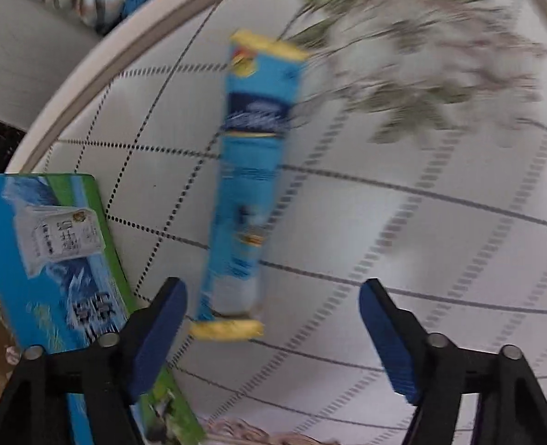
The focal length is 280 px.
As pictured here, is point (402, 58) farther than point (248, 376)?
No

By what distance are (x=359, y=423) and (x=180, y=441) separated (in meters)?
0.146

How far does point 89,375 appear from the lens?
0.052 metres

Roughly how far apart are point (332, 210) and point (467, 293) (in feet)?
0.331

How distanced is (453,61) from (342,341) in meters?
0.185

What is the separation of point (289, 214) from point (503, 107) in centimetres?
14.9

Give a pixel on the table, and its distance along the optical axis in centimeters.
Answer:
(458, 226), 13.7 centimeters

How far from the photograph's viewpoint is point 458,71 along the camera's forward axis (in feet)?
0.397

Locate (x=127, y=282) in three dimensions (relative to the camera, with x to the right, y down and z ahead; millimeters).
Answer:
(-119, 50, 209)

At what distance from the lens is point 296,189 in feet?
0.524

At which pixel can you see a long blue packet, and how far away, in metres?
[248, 189], 0.147 metres

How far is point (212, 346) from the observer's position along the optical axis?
0.195 metres

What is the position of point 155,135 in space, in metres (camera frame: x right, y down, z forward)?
(-0.083, -0.060, 0.180)

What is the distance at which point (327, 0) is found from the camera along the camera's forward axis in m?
0.134

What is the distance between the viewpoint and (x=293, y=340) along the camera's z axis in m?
0.176

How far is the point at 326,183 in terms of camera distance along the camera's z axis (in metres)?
0.154

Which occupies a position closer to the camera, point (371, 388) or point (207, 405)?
point (371, 388)

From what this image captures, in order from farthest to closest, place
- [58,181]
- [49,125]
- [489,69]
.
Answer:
[49,125], [58,181], [489,69]

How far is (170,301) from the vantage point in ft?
0.299
